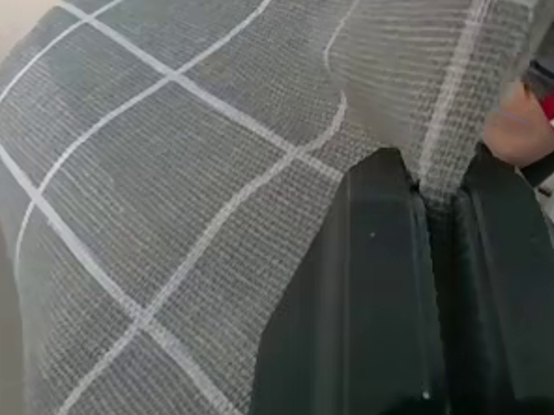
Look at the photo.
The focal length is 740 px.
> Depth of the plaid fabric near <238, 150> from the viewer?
About 139 mm.
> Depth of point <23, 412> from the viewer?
About 142 mm.
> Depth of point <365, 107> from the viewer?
About 111 mm.
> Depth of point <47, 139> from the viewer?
About 184 mm.
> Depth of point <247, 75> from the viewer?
About 150 mm.
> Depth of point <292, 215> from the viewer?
About 120 mm.
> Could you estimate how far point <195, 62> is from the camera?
About 166 mm.
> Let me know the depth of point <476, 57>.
About 84 mm.
